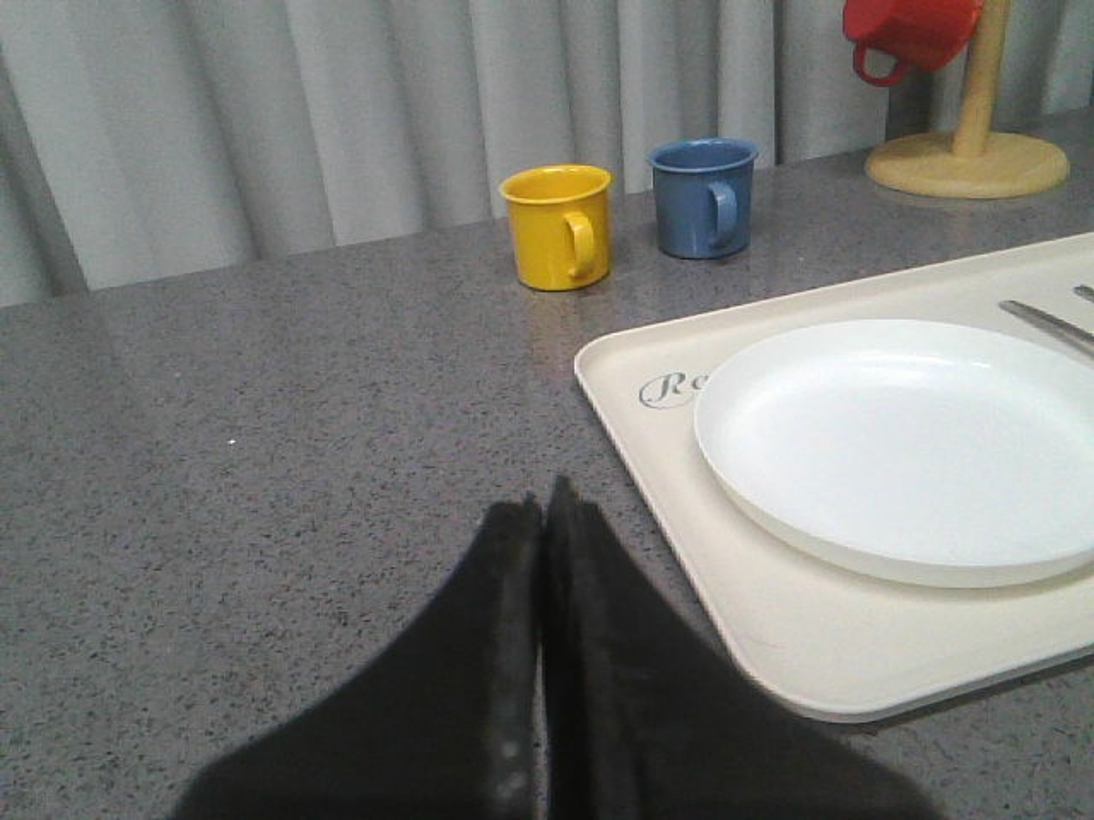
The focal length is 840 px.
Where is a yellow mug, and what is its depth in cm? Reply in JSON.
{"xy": [556, 200], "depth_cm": 55.2}
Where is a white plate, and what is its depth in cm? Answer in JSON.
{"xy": [910, 451], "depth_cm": 38.3}
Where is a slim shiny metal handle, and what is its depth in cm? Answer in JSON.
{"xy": [1053, 325], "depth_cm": 47.0}
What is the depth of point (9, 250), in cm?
66.8
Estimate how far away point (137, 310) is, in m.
0.644
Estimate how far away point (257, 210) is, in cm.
71.0
